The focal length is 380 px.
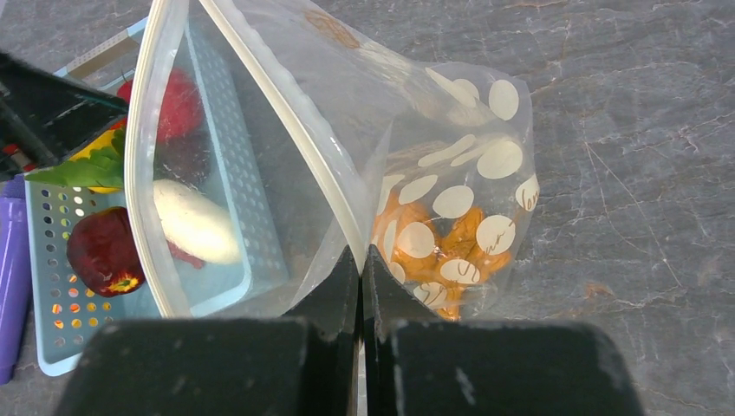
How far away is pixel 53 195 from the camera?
374mm

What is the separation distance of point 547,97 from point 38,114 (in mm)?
388

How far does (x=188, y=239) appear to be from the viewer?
34.0 cm

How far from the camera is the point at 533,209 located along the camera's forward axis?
0.31 meters

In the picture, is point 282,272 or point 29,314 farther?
point 29,314

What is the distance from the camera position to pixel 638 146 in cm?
29.9

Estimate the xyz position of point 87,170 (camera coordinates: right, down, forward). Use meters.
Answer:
(-0.269, -0.038, 0.359)

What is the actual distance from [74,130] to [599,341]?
0.34 metres

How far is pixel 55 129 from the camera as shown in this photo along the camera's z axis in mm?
258

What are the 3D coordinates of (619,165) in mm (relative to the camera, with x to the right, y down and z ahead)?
(204, -35, 299)

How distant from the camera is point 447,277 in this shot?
0.30m

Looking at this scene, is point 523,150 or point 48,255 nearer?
point 523,150

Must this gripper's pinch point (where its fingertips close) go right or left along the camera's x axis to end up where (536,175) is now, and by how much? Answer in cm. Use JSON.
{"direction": "right", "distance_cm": 14.5}

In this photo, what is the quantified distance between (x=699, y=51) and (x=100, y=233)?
0.54 metres

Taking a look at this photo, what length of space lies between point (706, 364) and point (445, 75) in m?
0.30

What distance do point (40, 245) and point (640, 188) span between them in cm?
52.1

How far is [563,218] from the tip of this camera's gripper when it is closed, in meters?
0.22

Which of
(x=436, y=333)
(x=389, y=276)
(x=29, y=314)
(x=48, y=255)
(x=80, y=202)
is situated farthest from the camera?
(x=29, y=314)

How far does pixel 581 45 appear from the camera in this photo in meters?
0.33

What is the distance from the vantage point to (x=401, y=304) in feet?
0.29

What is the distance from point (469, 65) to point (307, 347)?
1.196ft

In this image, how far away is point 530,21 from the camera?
1.134 ft

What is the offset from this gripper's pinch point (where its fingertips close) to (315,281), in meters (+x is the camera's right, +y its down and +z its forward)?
(-0.045, 0.049, 0.194)

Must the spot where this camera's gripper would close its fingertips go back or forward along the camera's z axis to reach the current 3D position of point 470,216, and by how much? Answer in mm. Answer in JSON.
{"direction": "forward", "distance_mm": 169}

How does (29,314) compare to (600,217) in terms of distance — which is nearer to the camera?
(600,217)

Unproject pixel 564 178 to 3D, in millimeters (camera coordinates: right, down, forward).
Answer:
(165, -26, 308)

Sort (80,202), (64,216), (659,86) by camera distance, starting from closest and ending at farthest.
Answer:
(659,86)
(64,216)
(80,202)
